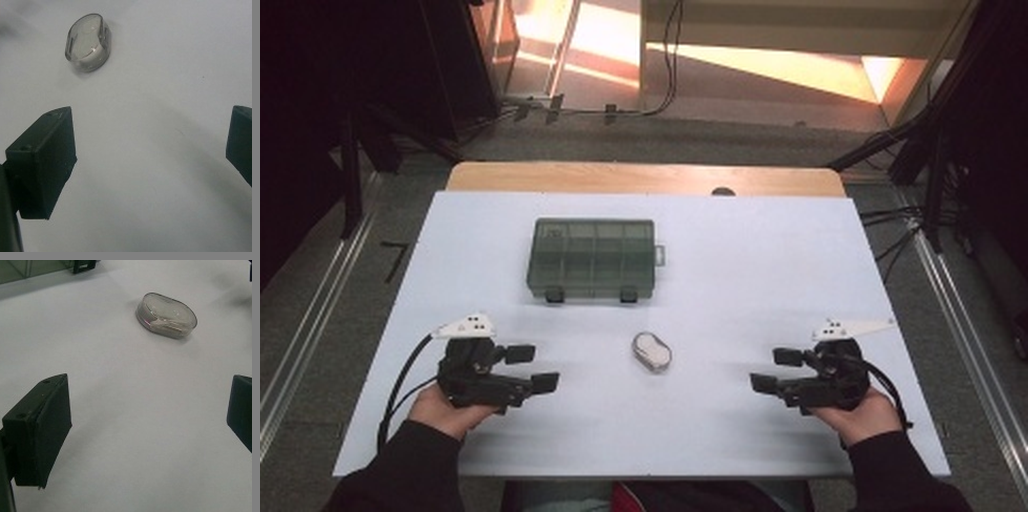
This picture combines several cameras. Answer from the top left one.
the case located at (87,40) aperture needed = 45mm
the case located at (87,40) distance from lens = 214mm
